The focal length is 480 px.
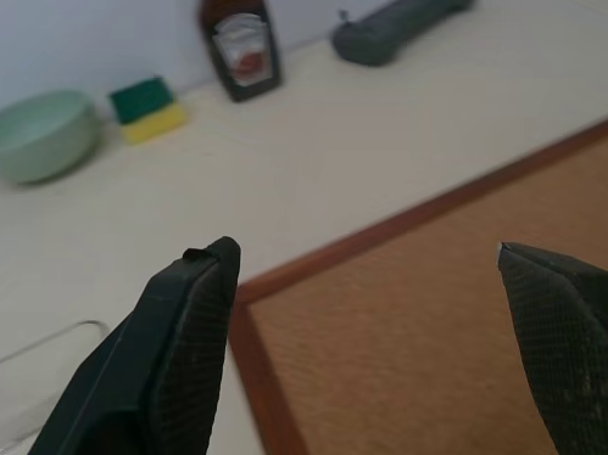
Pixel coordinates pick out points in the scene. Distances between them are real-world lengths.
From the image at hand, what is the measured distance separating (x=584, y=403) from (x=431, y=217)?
0.840ft

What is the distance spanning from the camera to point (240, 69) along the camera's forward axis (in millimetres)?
561

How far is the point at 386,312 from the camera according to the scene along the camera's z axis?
0.883ft

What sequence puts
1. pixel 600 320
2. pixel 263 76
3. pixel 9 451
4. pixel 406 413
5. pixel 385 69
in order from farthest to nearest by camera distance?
pixel 263 76, pixel 385 69, pixel 9 451, pixel 406 413, pixel 600 320

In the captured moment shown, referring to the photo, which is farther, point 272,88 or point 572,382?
point 272,88

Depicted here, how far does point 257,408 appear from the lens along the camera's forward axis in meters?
0.24

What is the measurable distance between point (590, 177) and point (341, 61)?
358 mm

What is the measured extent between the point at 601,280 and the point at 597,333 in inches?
0.49

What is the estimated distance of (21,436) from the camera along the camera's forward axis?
264 mm

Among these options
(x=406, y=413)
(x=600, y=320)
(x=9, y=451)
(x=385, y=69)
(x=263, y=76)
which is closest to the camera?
(x=600, y=320)

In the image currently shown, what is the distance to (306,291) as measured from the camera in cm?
29.8

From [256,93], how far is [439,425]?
1.493 feet

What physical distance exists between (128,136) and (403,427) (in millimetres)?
460

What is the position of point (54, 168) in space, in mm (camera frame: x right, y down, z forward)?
(-272, -65, 529)

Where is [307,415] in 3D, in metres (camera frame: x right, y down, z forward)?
(0.002, 0.093, 0.235)

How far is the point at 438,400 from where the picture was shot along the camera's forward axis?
22.2 cm

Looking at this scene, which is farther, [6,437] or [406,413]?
[6,437]

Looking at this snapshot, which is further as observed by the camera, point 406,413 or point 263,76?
point 263,76

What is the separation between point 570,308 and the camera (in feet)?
0.24

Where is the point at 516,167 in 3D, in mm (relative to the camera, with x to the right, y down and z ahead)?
(155, -44, 336)

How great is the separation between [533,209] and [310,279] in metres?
0.15

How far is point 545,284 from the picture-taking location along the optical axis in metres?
0.08

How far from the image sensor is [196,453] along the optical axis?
0.07 metres
